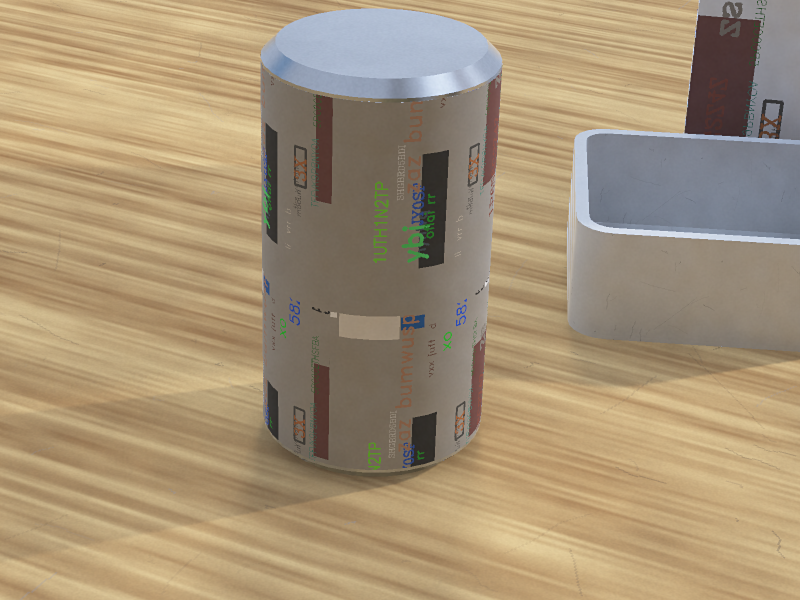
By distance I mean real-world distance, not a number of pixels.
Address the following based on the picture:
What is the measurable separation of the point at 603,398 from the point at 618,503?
0.192 feet

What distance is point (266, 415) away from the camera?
0.508 metres

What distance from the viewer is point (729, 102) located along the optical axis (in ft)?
2.115

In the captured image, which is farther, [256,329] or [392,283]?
[256,329]

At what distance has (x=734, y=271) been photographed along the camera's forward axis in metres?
0.559

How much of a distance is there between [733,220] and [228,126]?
22.2cm

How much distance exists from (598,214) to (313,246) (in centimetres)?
21.2

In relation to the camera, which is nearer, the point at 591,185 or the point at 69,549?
the point at 69,549

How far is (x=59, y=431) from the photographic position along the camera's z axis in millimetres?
513

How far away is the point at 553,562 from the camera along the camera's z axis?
0.462m

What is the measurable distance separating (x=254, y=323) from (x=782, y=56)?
0.727ft

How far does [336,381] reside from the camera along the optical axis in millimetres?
479

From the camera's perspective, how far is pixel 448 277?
469 millimetres

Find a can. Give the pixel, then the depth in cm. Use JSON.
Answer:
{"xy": [376, 236], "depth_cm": 45.6}

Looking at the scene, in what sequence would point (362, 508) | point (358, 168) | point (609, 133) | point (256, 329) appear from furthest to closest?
1. point (609, 133)
2. point (256, 329)
3. point (362, 508)
4. point (358, 168)

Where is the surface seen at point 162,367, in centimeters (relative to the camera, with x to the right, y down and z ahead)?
(-7.6, 2.2, 54.9)

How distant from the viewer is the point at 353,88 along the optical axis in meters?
0.439

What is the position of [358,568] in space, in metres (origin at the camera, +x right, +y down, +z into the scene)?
(-0.011, 0.072, 0.457)
